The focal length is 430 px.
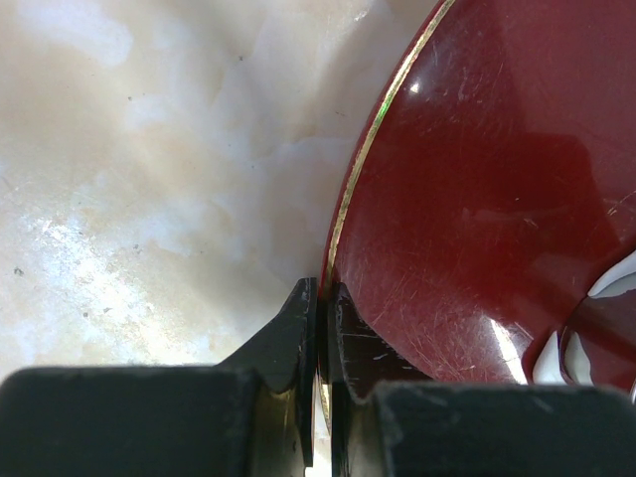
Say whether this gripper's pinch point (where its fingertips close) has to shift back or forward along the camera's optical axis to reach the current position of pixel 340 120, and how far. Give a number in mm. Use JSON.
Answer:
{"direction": "back", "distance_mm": 18}

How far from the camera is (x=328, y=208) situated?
0.141 metres

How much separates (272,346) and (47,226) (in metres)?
0.081

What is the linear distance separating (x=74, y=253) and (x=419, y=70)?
4.64 inches

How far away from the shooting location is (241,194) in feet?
0.436

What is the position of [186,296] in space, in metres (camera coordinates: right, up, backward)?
(-0.043, -0.019, -0.141)

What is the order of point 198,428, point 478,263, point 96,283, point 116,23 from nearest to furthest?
point 198,428
point 116,23
point 96,283
point 478,263

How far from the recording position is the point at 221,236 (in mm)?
136

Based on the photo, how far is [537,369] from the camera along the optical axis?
18.5cm

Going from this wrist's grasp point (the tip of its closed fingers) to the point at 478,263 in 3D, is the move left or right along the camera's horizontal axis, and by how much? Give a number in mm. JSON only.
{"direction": "right", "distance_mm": 59}

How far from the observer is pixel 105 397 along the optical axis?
3.3 centimetres

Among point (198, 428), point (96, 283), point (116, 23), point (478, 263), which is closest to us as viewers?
point (198, 428)

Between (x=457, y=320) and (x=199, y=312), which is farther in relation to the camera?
(x=457, y=320)

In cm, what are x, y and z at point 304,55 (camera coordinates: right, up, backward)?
(-0.4, 5.2, -12.2)

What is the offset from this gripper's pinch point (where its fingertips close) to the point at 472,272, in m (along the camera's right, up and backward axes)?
(0.057, 0.006, -0.012)

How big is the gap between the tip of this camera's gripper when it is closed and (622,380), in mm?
115

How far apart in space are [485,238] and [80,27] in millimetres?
141

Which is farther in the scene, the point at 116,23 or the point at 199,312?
the point at 199,312

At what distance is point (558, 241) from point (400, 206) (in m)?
0.071

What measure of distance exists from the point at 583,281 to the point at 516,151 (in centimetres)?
7.0

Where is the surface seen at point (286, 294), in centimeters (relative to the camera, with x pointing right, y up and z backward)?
(-1.1, -2.0, -15.0)

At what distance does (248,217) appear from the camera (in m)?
0.136

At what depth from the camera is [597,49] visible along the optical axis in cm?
14.0

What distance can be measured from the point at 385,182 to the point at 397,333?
0.059 m

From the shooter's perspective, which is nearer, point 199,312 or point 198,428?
point 198,428

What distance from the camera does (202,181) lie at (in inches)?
5.06

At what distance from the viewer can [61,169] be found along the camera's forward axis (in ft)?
0.388
